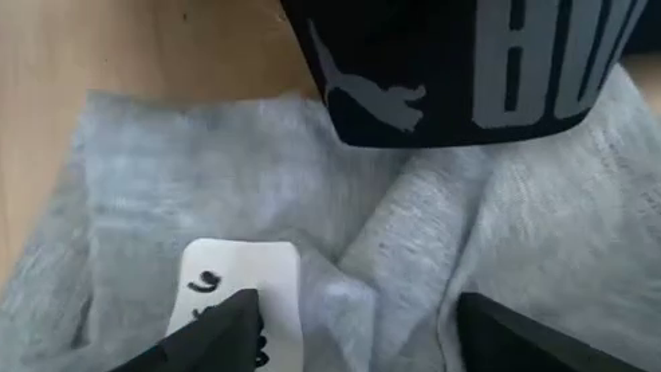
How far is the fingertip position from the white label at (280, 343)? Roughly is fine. 0.02m.
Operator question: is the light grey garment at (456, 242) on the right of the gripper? Yes.
